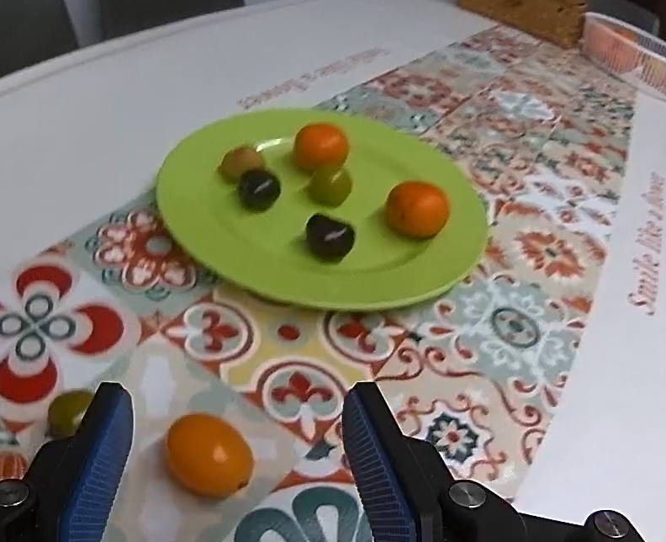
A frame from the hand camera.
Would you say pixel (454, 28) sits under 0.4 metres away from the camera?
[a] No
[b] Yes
[a] No
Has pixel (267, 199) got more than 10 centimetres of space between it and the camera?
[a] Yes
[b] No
[a] Yes
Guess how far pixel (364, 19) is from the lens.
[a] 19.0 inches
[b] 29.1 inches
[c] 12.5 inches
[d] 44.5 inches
[b] 29.1 inches
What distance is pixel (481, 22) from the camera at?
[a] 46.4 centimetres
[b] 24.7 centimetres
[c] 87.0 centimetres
[c] 87.0 centimetres
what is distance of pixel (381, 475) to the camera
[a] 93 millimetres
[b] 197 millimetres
[a] 93 millimetres
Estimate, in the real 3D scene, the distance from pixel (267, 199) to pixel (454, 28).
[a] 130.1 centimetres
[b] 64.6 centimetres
[b] 64.6 centimetres
